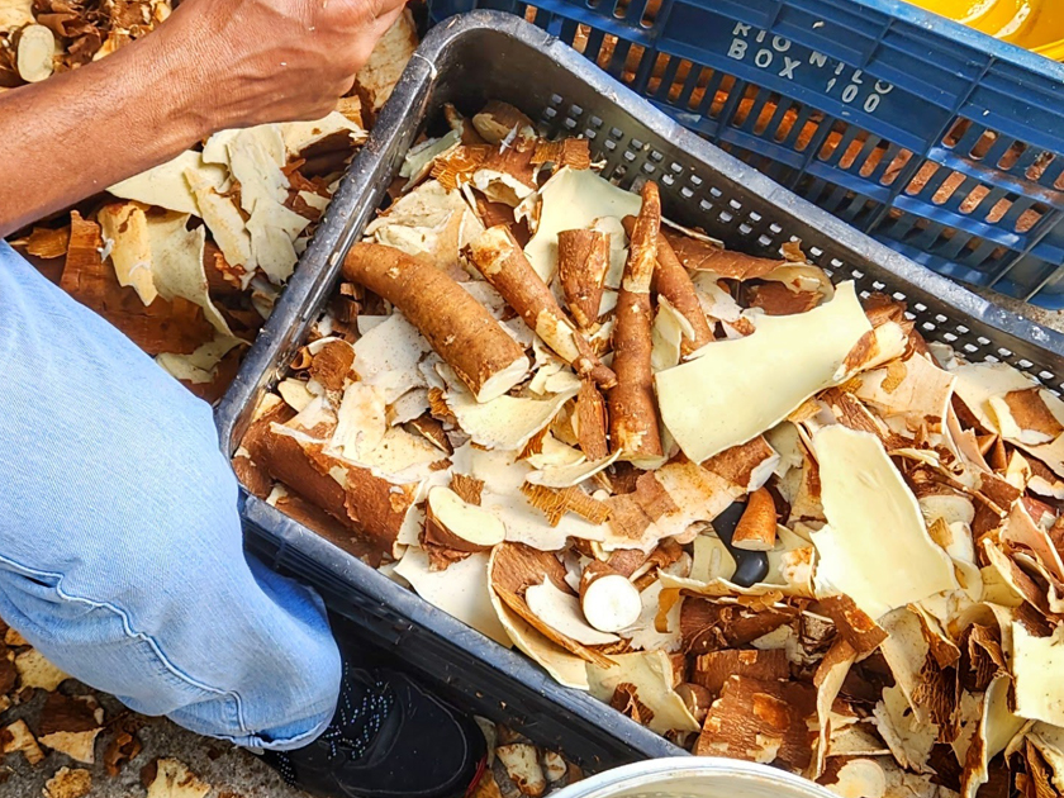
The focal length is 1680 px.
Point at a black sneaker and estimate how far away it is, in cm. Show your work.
Position in the image: (386, 747)
Edges: (261, 753), (484, 745)
Size in the image = √((484 - 261)² + (753 - 745)²) = 223 px
Actual size ≈ 18.5 cm
Distance from the camera = focal length · actual size / size in the image = 1680 · 18.5 / 223 = 139.4 cm
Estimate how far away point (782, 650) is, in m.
1.27
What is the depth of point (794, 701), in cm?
124.5
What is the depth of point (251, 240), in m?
1.49
